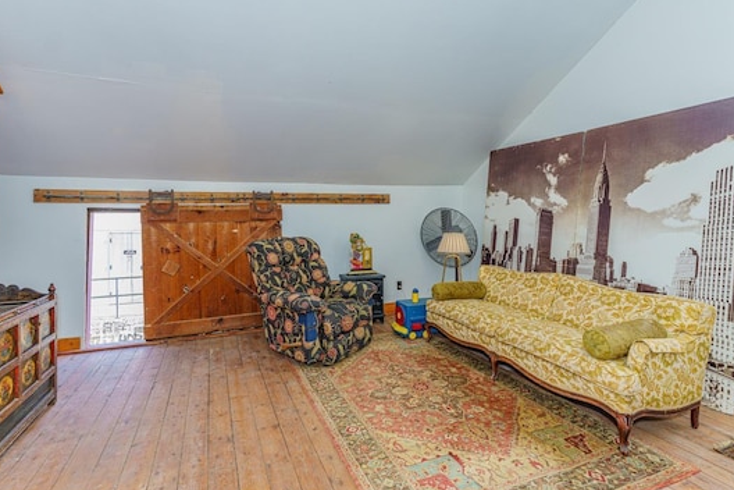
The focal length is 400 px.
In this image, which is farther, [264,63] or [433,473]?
[264,63]

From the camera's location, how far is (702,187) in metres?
3.16

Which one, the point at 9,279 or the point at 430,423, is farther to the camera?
the point at 9,279

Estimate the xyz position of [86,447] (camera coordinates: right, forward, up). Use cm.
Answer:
(-170, 237, -122)

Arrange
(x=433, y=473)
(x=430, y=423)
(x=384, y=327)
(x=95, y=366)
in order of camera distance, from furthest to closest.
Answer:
(x=384, y=327), (x=95, y=366), (x=430, y=423), (x=433, y=473)

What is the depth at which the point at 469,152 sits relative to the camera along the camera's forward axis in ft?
16.8

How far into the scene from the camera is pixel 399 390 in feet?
10.6

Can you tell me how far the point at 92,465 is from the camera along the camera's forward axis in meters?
2.22

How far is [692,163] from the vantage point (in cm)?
320

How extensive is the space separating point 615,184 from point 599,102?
0.88 metres

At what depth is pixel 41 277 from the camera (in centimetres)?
394

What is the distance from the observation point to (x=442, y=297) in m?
4.19

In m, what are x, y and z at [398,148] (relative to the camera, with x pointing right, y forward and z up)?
(0.36, 4.70, 1.16)

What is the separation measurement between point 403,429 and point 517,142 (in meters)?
3.67

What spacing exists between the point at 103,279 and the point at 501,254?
15.2 ft

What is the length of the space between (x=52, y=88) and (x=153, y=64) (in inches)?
32.6

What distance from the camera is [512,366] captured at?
129 inches

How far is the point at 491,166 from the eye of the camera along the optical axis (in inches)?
198

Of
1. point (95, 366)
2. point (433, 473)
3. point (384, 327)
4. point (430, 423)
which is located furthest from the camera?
point (384, 327)

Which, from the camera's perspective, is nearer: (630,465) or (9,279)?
(630,465)

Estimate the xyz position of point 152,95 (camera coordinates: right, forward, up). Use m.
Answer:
(-1.81, 3.19, 1.26)

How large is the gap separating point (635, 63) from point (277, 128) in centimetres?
337

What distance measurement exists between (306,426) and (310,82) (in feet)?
9.04
